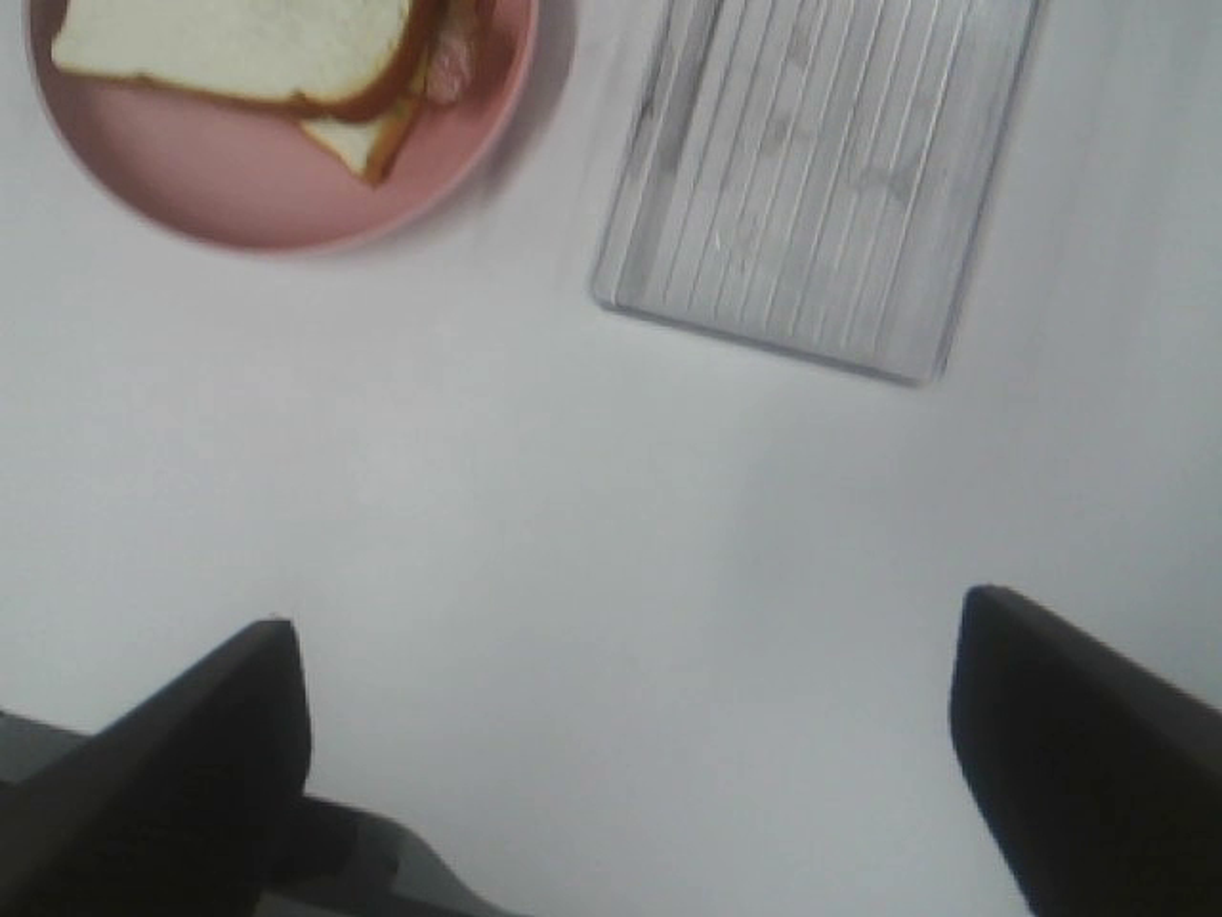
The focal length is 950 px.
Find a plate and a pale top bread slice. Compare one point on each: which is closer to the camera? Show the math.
Plate: pixel (226, 176), depth ≈ 40.1 cm
Pale top bread slice: pixel (337, 58), depth ≈ 34.8 cm
Compare the depths: 34.8 < 40.1
Closer: pale top bread slice
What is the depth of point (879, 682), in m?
0.39
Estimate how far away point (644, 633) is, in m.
0.39
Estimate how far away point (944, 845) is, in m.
0.39
